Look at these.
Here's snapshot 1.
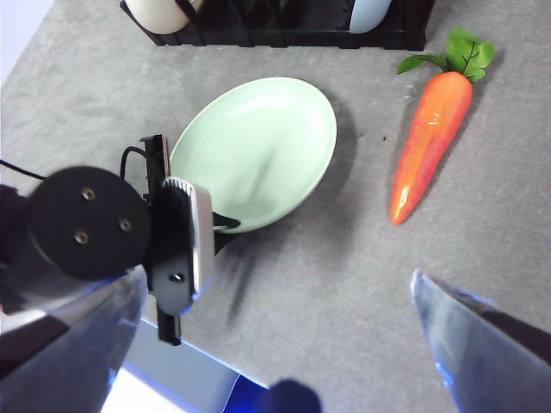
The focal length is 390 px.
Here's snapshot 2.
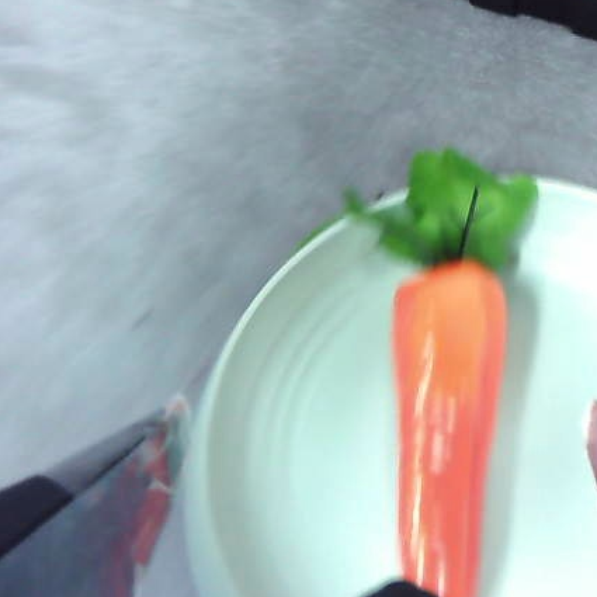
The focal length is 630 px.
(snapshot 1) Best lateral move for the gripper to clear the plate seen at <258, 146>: right.
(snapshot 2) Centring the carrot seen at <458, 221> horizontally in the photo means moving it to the left.
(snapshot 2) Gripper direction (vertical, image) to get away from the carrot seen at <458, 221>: down.
